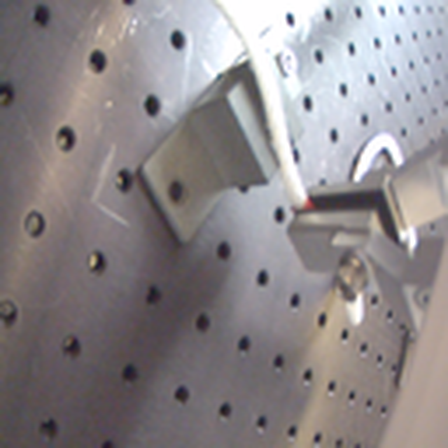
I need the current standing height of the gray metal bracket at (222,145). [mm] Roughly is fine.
It stands 29 mm high.

